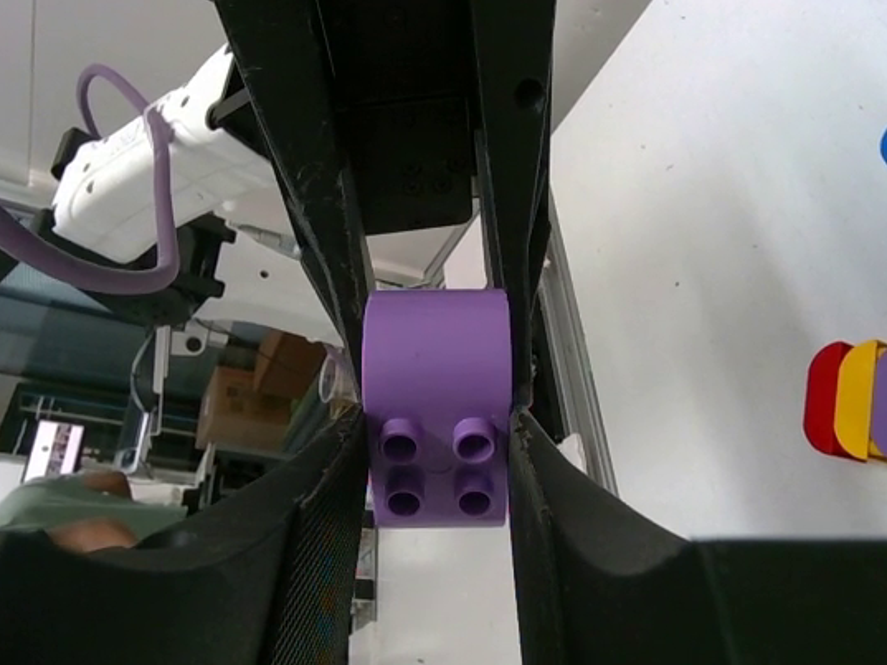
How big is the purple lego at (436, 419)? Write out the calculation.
Actual size: about 5.5 cm
Endpoints: (436, 291), (436, 525)
Apparent size = 525 - 291 = 234 px
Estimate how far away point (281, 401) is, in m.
4.831
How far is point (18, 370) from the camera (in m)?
4.450
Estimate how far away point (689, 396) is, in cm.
48.7
